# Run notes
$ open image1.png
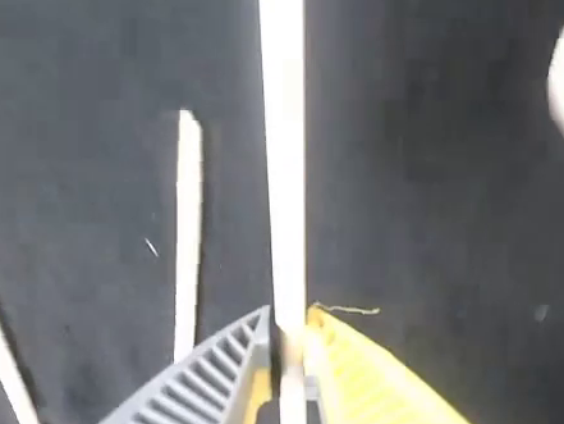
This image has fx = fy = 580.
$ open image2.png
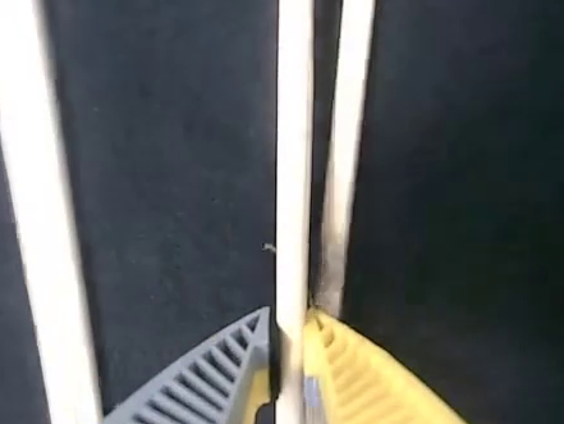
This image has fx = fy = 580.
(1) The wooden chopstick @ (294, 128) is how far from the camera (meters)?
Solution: 0.125 m
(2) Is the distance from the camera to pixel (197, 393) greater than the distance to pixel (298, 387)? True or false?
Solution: False
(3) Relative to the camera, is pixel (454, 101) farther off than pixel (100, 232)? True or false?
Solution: False
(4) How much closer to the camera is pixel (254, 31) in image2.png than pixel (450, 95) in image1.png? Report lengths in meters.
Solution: 0.052 m
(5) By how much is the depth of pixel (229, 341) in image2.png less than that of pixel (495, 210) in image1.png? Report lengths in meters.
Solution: 0.064 m
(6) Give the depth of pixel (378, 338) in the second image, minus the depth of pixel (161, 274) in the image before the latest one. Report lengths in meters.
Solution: -0.059 m
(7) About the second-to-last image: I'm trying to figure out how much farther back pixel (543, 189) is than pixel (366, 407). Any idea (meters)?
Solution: 0.081 m
